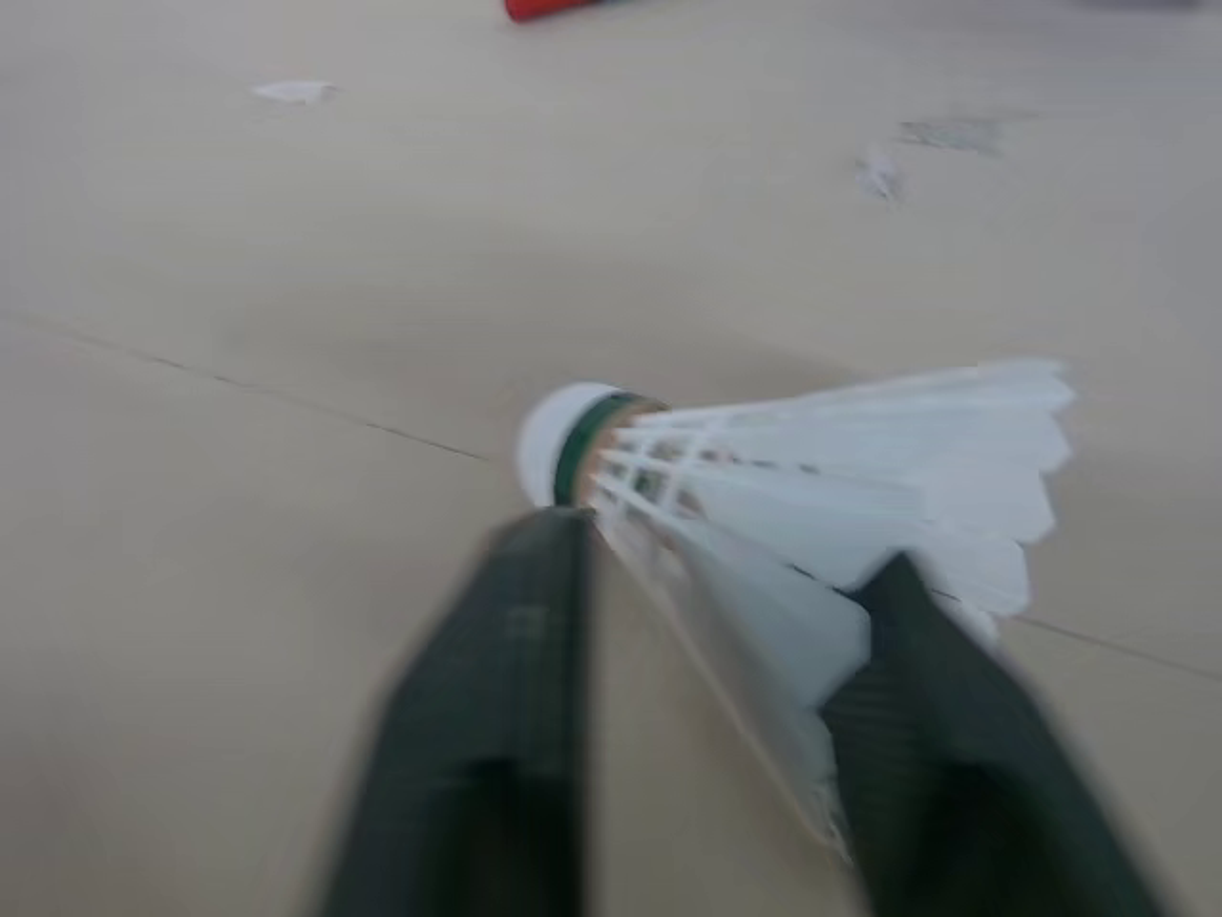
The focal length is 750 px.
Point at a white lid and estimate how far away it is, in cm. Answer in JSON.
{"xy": [554, 419], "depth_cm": 11.7}
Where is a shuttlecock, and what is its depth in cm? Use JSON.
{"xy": [749, 514], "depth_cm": 8.8}
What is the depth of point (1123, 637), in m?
0.096
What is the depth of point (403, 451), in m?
0.127
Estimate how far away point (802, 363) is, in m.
0.134
